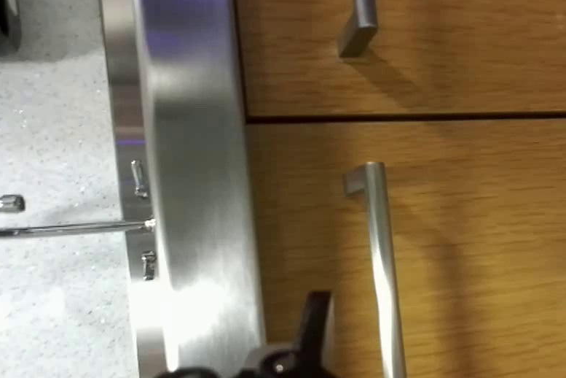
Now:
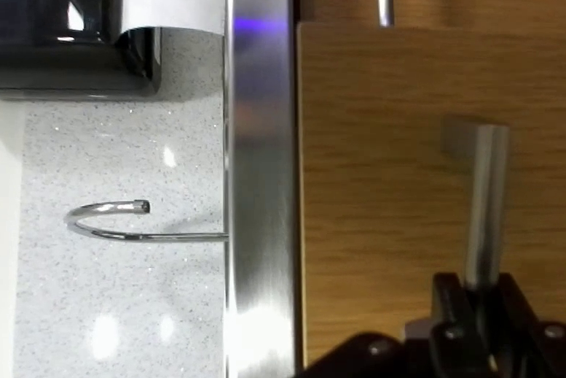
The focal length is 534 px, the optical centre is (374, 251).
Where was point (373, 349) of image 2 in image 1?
on the gripper
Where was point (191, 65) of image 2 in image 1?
[59, 15]
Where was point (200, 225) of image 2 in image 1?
[92, 211]
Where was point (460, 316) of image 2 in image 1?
on the gripper
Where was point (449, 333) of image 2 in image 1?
on the gripper
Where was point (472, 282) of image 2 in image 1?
moved
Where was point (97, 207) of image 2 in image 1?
out of view
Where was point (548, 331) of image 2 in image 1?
on the gripper
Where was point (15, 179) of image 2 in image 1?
out of view
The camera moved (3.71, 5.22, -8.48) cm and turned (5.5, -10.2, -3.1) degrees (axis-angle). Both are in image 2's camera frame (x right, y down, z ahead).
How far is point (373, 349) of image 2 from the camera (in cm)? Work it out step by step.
Same point in image 1: it moves with the camera, so can't triangulate
Depth ≈ 11.8 cm
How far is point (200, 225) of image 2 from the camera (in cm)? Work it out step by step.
Same point in image 1: (92, 211)
Lens distortion: small
With the camera's turn undone = (92, 211) rotated by (-5.5, 10.2, 3.1) degrees = (206, 252)
Parallax in y = 252 − 225 = 27 px
Pixels from centre = 252 − 251 = 1 px
Depth = (focal length × move down − pixels from centre × move ahead) / parallax = (534 × 5.22 − 1 × (-8.48)) / 27 = (2787.48 − (-8.48)) / 27 = 2795.96 / 27 = 103.6 cm
